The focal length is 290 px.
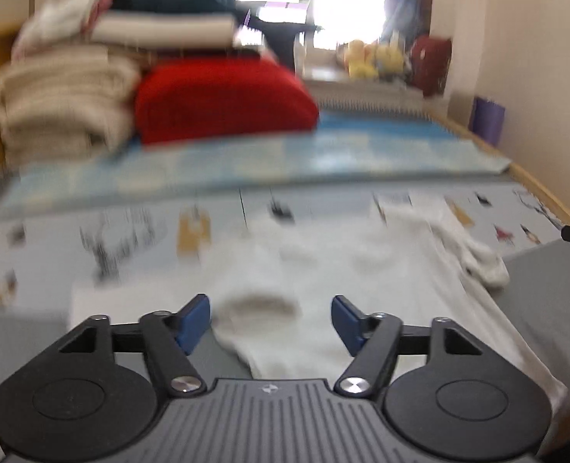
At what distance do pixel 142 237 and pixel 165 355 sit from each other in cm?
47.0

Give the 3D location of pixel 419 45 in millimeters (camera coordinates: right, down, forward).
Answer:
(813, -1097, 1305)

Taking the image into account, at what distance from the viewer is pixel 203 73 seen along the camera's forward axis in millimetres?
693

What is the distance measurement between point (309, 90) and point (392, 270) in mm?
1095

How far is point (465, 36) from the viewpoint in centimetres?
111.1

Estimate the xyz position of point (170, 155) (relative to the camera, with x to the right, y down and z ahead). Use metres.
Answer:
(-0.320, -0.214, 0.746)

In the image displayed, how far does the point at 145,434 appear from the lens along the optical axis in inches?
1.60

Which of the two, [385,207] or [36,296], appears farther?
[385,207]

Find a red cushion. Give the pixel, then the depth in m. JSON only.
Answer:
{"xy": [223, 100], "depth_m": 0.743}

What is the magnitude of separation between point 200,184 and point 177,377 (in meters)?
0.604

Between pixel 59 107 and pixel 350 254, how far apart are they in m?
0.881

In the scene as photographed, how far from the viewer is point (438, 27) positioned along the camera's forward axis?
4.026ft

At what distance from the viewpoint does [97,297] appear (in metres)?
0.363

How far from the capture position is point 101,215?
0.520 meters

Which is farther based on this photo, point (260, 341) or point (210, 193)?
point (210, 193)

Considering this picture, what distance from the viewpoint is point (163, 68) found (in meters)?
0.715

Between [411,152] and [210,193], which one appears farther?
[411,152]

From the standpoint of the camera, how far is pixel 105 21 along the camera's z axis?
60.3cm

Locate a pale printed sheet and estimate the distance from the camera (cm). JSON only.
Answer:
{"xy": [126, 236], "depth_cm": 47.9}

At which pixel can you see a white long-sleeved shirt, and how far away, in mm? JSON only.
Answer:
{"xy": [377, 278], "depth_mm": 433}
